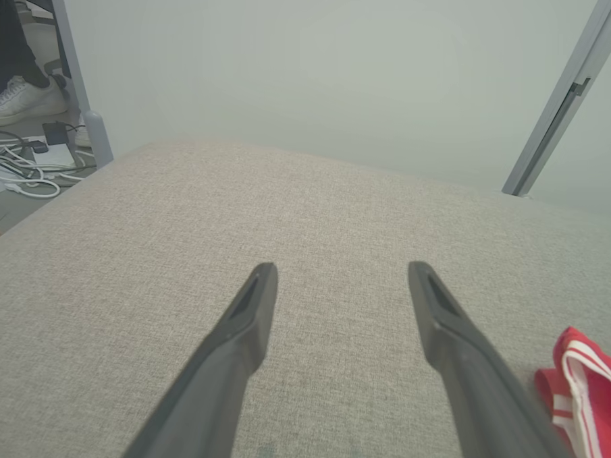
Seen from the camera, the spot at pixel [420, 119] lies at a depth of 65.6 centimeters.
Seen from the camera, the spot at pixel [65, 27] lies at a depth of 66.1 centimeters.
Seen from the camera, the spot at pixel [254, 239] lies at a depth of 30.6 centimeters.
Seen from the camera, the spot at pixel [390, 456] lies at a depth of 17.6 centimeters.
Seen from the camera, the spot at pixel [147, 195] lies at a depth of 36.3 centimeters.
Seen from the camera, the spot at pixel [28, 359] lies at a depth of 21.6 centimeters.
